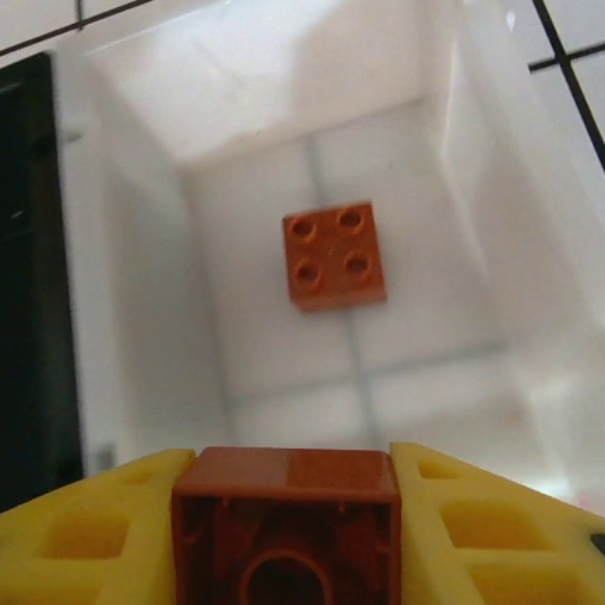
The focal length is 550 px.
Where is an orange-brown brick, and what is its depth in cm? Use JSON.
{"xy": [333, 256], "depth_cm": 18.2}
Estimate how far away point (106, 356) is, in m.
0.131
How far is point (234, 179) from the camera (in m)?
0.223
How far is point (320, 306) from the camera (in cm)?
19.1
